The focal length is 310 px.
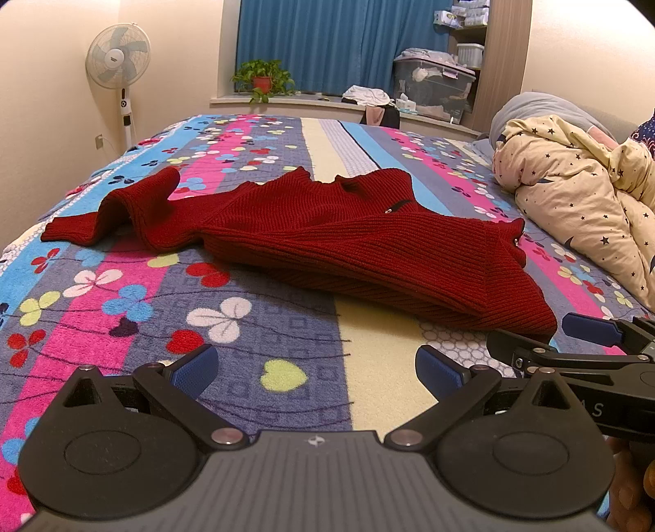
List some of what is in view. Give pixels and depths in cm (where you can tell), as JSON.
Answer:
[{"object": "potted plant", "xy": [263, 80], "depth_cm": 178.6}, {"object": "standing fan", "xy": [119, 62], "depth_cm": 115.5}, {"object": "dark red ribbed knit sweater", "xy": [348, 246], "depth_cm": 31.1}, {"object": "cream star-print duvet", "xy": [582, 197]}]

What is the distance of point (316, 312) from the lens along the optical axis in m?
0.325

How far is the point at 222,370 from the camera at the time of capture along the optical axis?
0.252m

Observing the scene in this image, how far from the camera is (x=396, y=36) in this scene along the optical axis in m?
1.927

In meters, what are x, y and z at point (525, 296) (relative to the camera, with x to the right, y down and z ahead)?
(0.246, 0.027, 0.303)

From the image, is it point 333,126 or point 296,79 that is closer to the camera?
point 333,126

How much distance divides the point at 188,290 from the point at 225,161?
51.5cm

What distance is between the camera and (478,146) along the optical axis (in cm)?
136.7

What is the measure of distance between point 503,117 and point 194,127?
4.047ft

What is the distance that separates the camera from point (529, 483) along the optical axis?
38 millimetres

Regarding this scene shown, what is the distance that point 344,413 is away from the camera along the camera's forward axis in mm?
232

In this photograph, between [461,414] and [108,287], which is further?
[108,287]

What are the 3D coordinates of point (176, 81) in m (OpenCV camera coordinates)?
(-0.932, -1.258, 1.549)

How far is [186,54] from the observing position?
4.771 feet

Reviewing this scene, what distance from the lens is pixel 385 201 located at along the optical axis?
51.8 cm

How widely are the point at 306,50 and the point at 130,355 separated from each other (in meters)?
2.607

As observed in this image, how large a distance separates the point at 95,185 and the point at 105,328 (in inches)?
19.60
